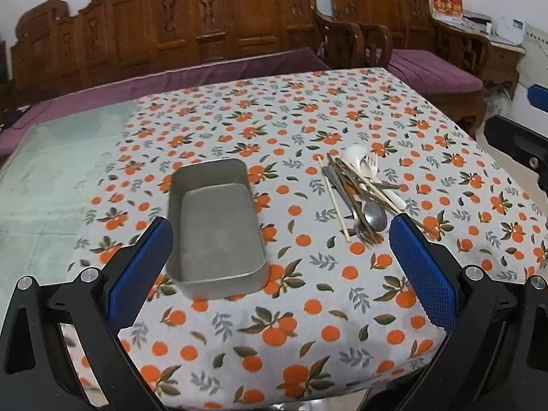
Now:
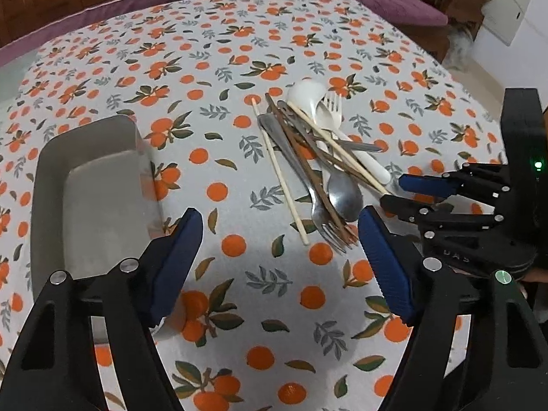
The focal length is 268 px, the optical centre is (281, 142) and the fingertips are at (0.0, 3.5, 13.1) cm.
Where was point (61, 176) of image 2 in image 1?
[181, 195]
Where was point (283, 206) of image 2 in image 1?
[335, 220]
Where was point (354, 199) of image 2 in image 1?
[381, 219]
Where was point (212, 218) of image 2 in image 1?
[291, 224]
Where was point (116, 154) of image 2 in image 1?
[226, 184]
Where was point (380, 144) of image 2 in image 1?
[403, 187]
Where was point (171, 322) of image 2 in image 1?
[258, 282]
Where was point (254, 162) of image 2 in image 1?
[318, 195]
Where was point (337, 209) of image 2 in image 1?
[370, 224]
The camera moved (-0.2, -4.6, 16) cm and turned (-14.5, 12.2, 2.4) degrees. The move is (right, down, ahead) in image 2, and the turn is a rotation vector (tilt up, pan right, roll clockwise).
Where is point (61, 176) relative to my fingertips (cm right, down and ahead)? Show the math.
Match in image 1: (181, 195)
Lens distortion: too large to triangulate
Depth by eye ≈ 22.3 cm
Right of the camera ≈ -24.6 cm
Down from the camera ≈ 3.8 cm
Offset = (right, down, depth) - fingertips = (-24.6, 3.8, 22.3) - (0.0, 3.5, 13.1) = (-24.6, 0.3, 9.2) cm
Between the fingers? no
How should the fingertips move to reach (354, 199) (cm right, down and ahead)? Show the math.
Match in image 1: (381, 219)
Lens distortion: too large to triangulate
Depth by eye ≈ 24.7 cm
Right of the camera ≈ 7.0 cm
Down from the camera ≈ 5.5 cm
Offset = (right, down, depth) - fingertips = (7.0, 5.5, 24.7) - (0.0, 3.5, 13.1) = (7.0, 2.0, 11.6) cm
Between the fingers? no
